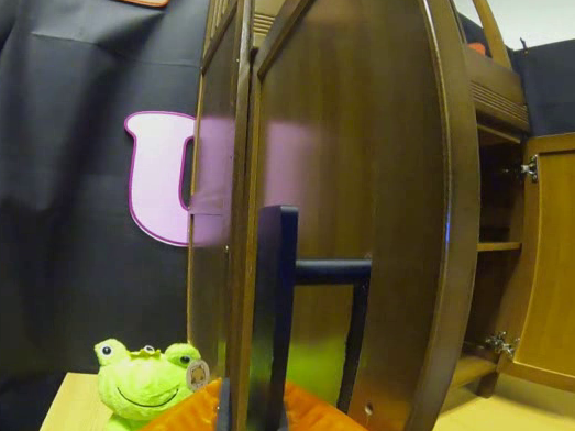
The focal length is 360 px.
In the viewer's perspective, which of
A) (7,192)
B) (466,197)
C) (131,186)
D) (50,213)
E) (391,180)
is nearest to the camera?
(466,197)

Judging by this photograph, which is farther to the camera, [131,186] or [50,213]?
[131,186]

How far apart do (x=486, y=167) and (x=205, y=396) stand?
28.92 inches

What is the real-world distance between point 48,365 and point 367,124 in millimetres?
698

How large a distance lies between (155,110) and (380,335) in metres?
0.661

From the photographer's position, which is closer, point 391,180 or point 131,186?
point 391,180

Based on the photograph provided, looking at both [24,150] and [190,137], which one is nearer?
[24,150]

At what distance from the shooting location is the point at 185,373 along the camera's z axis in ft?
1.319

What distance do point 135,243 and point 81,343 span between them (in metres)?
0.259

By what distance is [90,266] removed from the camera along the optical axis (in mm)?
575

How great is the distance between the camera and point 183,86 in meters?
0.658

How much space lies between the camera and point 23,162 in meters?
0.437

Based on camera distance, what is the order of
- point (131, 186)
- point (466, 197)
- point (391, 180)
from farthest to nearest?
point (131, 186) > point (391, 180) > point (466, 197)

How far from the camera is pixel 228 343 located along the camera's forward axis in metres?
0.341

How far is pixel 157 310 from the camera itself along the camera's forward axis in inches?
25.24

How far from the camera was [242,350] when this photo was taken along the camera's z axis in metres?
0.329

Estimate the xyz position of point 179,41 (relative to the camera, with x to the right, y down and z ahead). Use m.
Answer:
(-0.223, -0.436, 0.656)

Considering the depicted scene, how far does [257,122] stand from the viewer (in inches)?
12.91

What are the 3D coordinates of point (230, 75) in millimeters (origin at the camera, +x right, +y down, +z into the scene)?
(-63, -187, 378)

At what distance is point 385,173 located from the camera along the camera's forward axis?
0.419ft

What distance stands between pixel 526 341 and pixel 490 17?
0.794 meters

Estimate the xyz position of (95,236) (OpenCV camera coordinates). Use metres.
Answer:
(-0.355, 0.045, 0.580)

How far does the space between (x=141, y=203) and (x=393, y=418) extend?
24.62 inches
